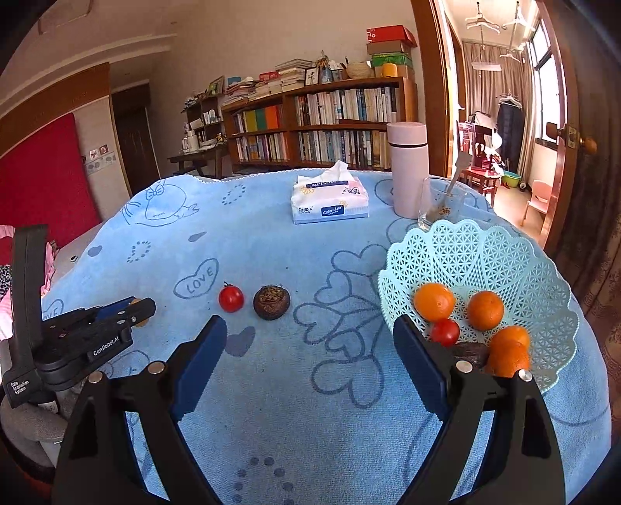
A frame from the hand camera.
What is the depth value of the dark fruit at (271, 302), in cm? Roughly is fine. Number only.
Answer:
24
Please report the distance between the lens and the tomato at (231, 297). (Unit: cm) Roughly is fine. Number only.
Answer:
25
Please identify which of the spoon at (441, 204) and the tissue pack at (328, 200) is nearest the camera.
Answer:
spoon
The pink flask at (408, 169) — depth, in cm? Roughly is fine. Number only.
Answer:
33
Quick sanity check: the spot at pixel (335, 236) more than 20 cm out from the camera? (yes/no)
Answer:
yes
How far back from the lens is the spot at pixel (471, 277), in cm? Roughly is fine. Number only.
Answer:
23
